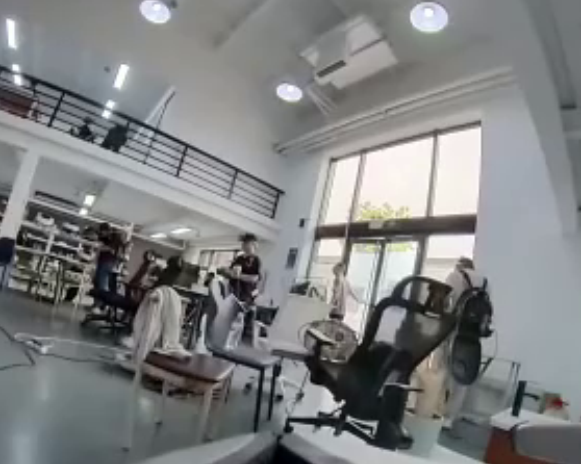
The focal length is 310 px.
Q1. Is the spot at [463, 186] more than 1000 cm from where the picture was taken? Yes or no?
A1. no

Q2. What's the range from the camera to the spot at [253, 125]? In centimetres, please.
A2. 781.4

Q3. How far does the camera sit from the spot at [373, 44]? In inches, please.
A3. 197.2

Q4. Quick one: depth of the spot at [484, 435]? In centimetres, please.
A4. 235.6

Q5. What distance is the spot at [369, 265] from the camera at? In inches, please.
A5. 231.3

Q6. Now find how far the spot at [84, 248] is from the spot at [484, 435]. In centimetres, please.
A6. 597.1

